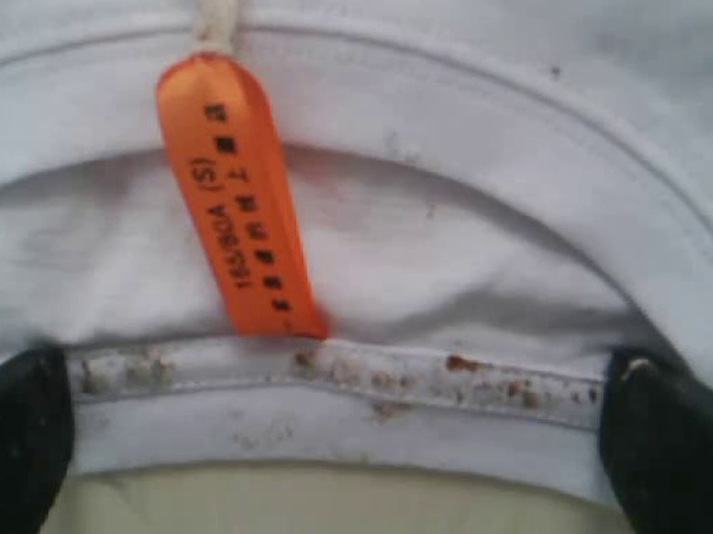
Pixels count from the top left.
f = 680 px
### Measure the spot at pixel (172, 382) to the spot at pixel (615, 282), straight line. Measure in millimeters. Roughly is fine.
75 millimetres

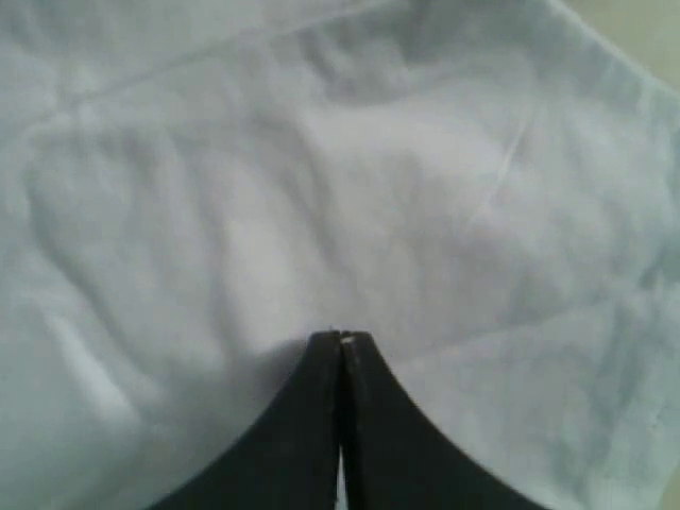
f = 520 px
### Measure the spot at pixel (142, 368) to the spot at pixel (378, 406), straight line. Measure in millimeters. Roughly is fine.
67 millimetres

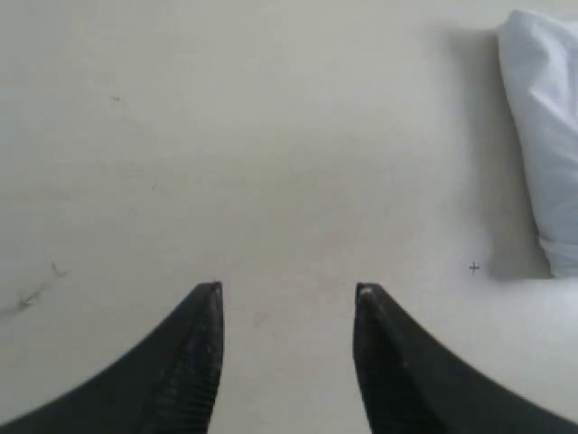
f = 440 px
### Measure the spot at pixel (393, 97) to the spot at pixel (191, 260), straight line. Measure in millimeters. Roughly is fine.
194 millimetres

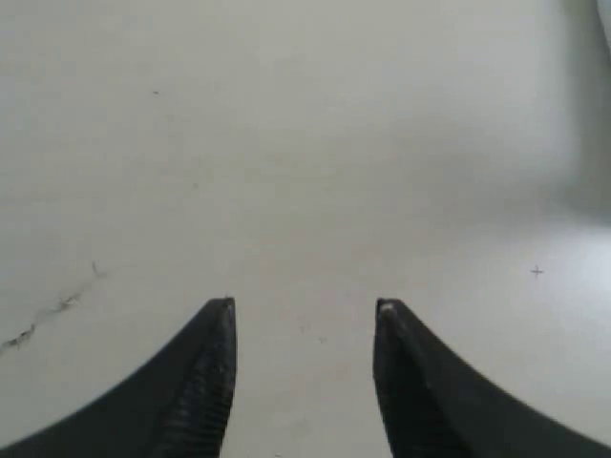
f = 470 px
### Measure the spot at pixel (21, 148) to the spot at pixel (21, 385), straight line. Measure in millimeters. Roughly is fine.
124 millimetres

